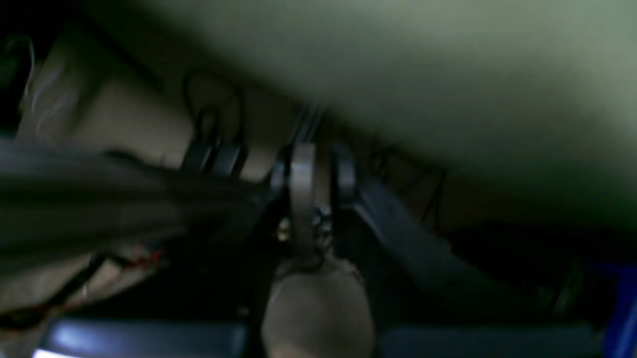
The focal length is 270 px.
1. Depth to the surface at (162,137), please.
~65.5 cm.
2. farther from camera: the surface at (257,142) or the surface at (398,343)?
The surface at (257,142).
3. Judging from the image, how far is the surface at (61,90) from the surface at (398,343)?
~94.8 cm.
4. Find the real distance, not the image one, between the surface at (162,137) and the surface at (67,73).
~30.4 cm.
5. In this image, is the surface at (61,90) over 30 cm away from the camera?
Yes.
